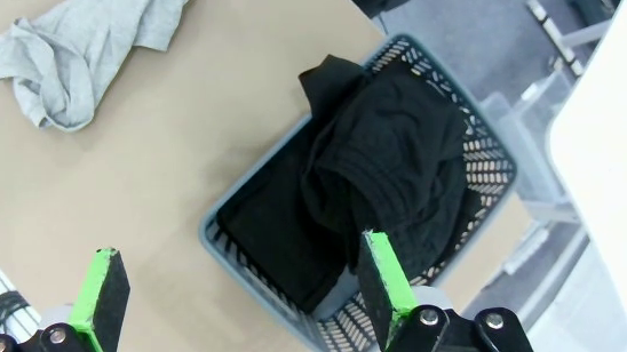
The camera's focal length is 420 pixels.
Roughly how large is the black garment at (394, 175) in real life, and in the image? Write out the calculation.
Actual size ~ 17.2 cm
Edge pixels: (344, 240), (452, 102)
Apparent size = sqrt((452 - 344)**2 + (240 - 102)**2) = 175 px
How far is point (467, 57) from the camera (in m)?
1.513
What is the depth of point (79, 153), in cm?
49.0
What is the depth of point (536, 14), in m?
1.543
